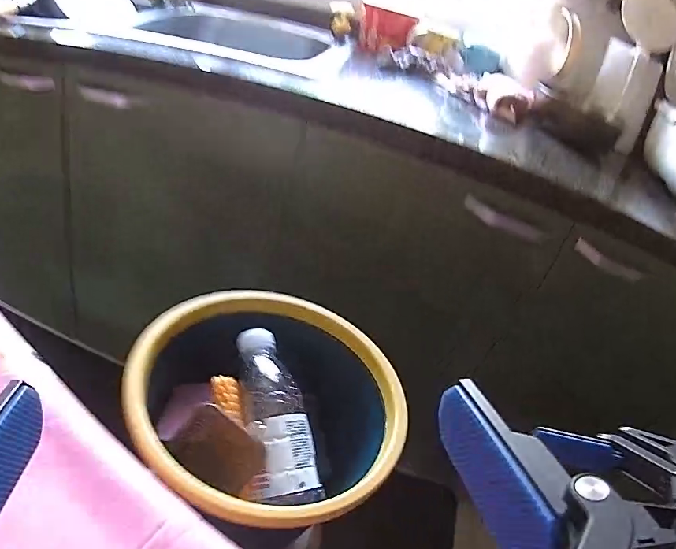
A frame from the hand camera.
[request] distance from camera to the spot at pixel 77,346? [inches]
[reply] 41.4 in
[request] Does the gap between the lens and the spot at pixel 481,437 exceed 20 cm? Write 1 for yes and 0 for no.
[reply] 0
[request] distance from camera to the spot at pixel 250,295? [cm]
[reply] 46.8 cm
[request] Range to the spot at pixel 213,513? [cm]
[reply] 29.2 cm
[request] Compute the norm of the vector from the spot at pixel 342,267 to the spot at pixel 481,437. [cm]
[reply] 66.6 cm
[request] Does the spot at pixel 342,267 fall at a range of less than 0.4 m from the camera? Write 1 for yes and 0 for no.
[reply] 0
